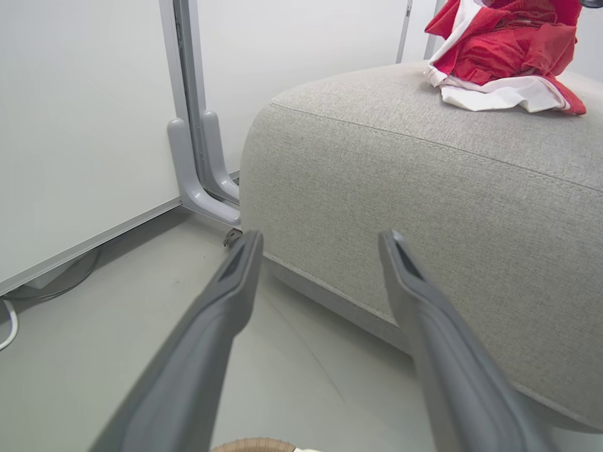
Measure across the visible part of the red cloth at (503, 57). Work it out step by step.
Actual size ≈ 14.5 cm
Endpoints: (441, 57), (572, 57)
Apparent size = 572 − 441 = 131 px
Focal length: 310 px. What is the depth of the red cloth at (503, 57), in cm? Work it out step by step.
Distance = focal length × actual size ÷ apparent size = 310 × 14.5 ÷ 131 = 34.3 cm
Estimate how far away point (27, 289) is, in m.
0.49
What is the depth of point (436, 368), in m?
0.06
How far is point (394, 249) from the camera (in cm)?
8.8
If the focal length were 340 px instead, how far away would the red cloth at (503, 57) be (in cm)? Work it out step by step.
Distance = focal length × actual size ÷ apparent size = 340 × 14.5 ÷ 131 = 37.6 cm
